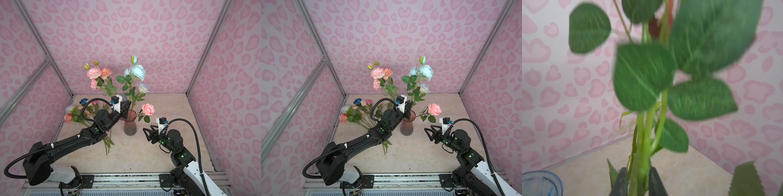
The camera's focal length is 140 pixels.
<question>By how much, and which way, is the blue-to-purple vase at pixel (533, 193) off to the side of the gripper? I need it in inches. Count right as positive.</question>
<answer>-6.0</answer>
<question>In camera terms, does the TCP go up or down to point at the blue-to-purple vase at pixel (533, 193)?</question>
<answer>down</answer>
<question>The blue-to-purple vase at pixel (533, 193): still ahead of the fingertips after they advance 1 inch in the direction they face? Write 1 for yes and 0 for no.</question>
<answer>1</answer>
